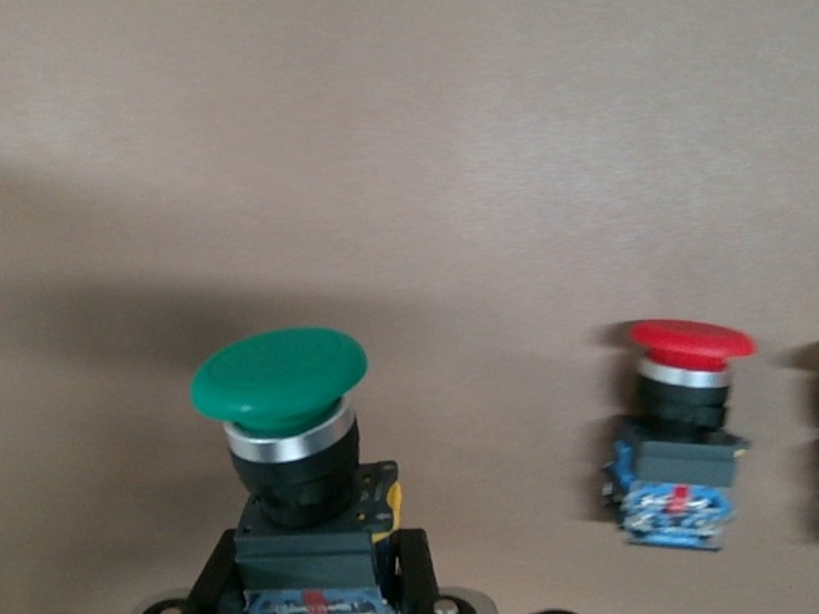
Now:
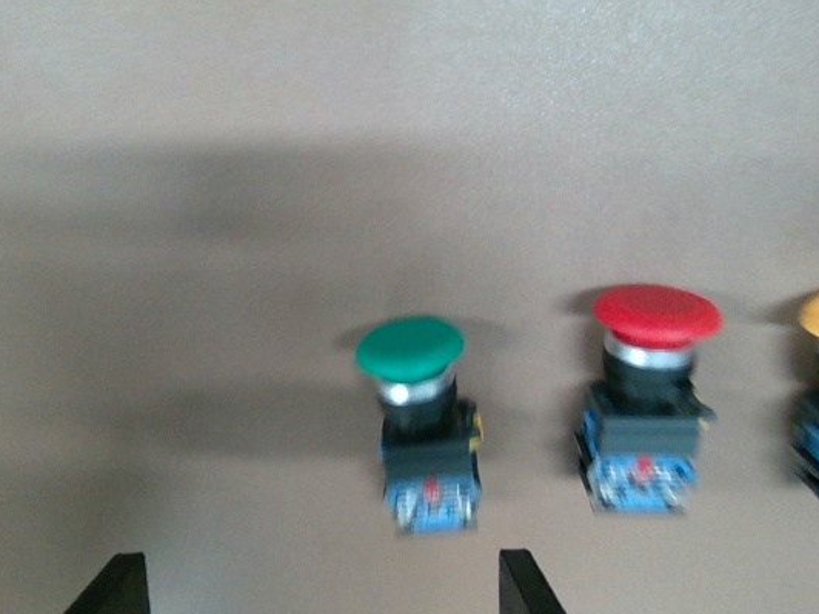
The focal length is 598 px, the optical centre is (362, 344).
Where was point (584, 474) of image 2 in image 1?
[615, 509]
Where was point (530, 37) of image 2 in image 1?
[578, 89]
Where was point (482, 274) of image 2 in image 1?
[522, 301]
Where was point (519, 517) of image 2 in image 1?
[543, 562]
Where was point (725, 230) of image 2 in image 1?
[750, 273]
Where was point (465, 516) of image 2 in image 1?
moved
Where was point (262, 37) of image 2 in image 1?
[340, 70]
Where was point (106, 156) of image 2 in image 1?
[178, 163]
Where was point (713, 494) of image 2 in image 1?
[742, 547]
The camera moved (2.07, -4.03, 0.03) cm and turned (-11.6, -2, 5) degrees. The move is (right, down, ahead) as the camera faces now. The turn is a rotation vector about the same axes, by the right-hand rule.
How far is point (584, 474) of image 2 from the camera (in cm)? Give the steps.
Match in image 1: (615, 509)
Lens distortion: small
Corrected for the turn = (615, 509) rotated by (11.6, 2, -5) degrees = (640, 363)
Disparity in y = 363 - 474 = -111 px
Pixels from centre = 363 - 344 = 19 px
Depth = (focal length * move down - pixels from centre * move ahead) / disparity = (598 * (-4.03) - 19 * 0.03) / (-111) = (-2409.94 - 0.57) / (-111) = -2410.51 / (-111) = 21.7 cm
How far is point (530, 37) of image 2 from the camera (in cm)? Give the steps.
Match in image 1: (578, 89)
Lens distortion: small
Corrected for the turn = (578, 89) rotated by (11.6, 2, -5) degrees = (598, -97)
Disparity in y = -97 - 37 = -134 px
Pixels from centre = -97 - 344 = -441 px
Depth = (focal length * move down - pixels from centre * move ahead) / disparity = (598 * (-4.03) - (-441) * 0.03) / (-134) = (-2409.94 - (-13.23)) / (-134) = -2396.71 / (-134) = 17.9 cm
